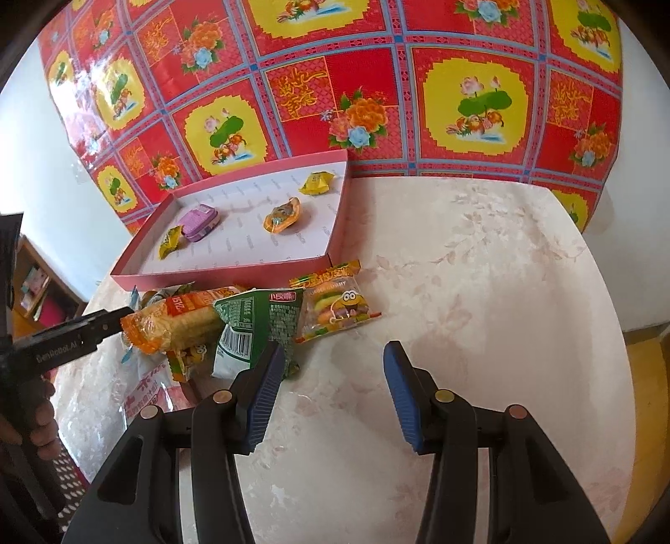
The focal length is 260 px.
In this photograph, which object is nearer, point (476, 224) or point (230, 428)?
point (230, 428)

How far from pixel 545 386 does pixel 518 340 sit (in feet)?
0.12

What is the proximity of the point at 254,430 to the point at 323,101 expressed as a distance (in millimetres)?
274

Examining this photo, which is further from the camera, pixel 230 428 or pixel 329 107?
pixel 329 107

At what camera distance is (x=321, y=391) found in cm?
13.8

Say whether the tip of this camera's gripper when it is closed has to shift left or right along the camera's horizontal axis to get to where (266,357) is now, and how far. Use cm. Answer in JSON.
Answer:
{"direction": "left", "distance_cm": 2.9}

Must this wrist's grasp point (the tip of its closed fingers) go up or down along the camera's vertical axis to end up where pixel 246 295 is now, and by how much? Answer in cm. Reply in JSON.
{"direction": "up", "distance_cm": 2.9}

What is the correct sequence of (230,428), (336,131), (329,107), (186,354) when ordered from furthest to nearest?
(336,131)
(329,107)
(186,354)
(230,428)

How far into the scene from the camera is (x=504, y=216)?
0.19 metres

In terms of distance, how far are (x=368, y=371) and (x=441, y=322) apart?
0.178 ft

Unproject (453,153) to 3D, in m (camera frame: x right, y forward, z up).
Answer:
(0.127, 0.234, 0.137)

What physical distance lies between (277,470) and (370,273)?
0.14 meters

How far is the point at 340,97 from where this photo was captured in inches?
8.30

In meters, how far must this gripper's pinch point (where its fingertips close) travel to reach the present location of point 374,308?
0.05

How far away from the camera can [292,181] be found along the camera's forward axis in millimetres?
295

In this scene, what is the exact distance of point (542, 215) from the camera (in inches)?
7.12

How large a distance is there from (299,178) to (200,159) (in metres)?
0.15

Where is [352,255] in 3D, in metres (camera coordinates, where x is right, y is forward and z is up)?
(0.013, 0.202, 0.020)

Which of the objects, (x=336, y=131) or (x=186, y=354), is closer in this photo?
(x=186, y=354)

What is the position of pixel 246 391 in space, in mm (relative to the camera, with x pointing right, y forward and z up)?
(-30, 77, -38)

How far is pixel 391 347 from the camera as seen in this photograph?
10.7 cm

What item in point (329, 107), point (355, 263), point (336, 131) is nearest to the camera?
point (355, 263)

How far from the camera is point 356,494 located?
97 millimetres

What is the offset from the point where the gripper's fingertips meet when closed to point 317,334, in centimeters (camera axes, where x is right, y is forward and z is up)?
(-1.2, 1.5, 0.6)

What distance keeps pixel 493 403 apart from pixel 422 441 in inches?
3.13

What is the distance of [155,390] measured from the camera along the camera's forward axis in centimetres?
12.3

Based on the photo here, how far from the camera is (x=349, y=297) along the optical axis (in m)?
0.15
